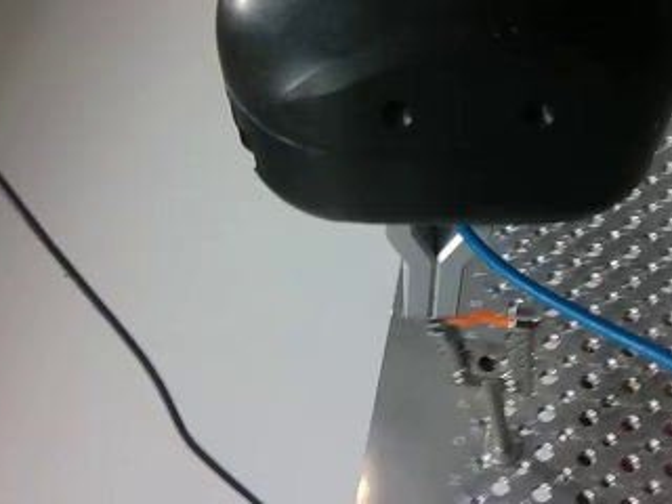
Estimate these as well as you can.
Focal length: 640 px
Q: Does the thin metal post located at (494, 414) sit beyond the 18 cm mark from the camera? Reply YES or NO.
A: YES
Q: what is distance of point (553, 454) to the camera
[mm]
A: 311 mm
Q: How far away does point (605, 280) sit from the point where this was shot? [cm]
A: 34.9 cm
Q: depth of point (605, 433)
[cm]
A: 30.9 cm
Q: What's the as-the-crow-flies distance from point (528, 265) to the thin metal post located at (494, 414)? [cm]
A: 13.2 cm
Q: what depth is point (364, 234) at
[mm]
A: 435 mm
